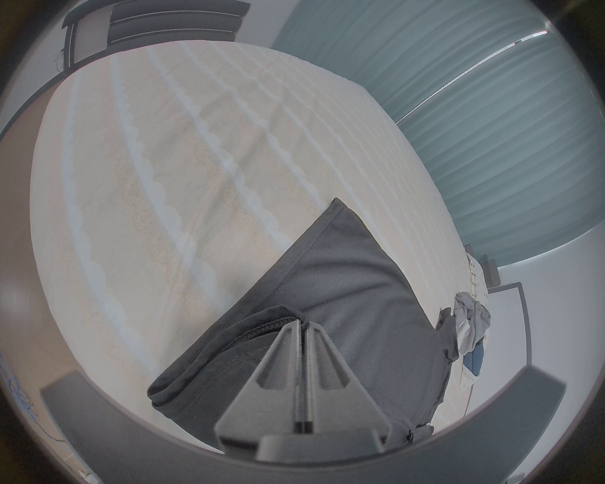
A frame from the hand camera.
[request] What depth does the camera see the surface at <167, 287> at?
[reply] About 0.098 m.
[request] If I drew a straight line from the surface at <167, 287> to the surface at <212, 279>, how long would it be?
[reply] About 0.036 m.
[request] Camera-to-surface at <311, 235> range?
[reply] About 0.178 m.
[request] Estimate how far from the lens the surface at <344, 163> is.
[reply] About 0.269 m.
[request] distance the surface at <210, 258> and the surface at <344, 163>
[reply] About 0.260 m.
[request] What distance is the surface at <252, 296> from the camera at?
[reply] About 0.129 m.
[request] For this image, is the surface at <212, 279> less than 0.07 m away from the camera? Reply YES or NO.
[reply] NO.
